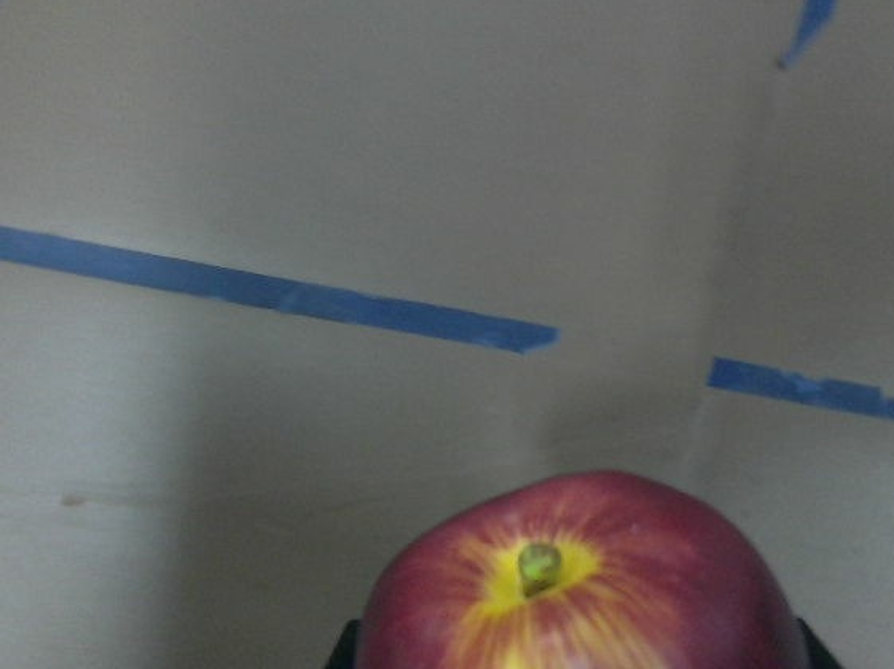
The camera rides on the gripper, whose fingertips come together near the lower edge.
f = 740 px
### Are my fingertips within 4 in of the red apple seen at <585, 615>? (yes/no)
Yes

